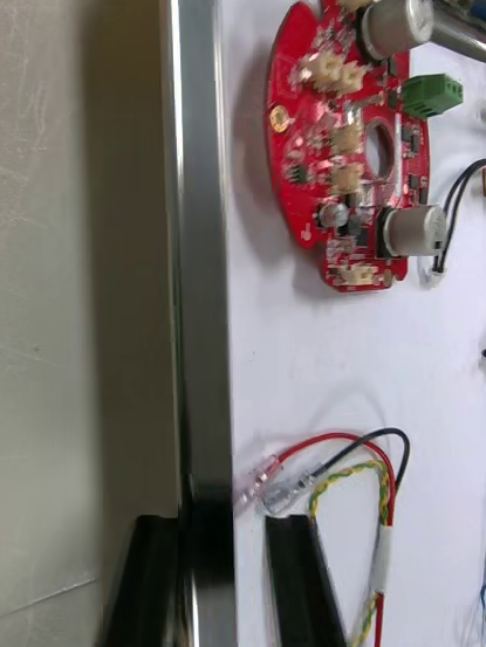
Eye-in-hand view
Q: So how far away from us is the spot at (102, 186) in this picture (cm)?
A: 11.8
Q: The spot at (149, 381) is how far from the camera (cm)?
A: 13.1
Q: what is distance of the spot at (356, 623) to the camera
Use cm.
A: 19.9
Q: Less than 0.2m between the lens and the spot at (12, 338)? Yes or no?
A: Yes.
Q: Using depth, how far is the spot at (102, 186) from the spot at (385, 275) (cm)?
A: 10.8
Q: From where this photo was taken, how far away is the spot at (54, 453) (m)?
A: 0.118
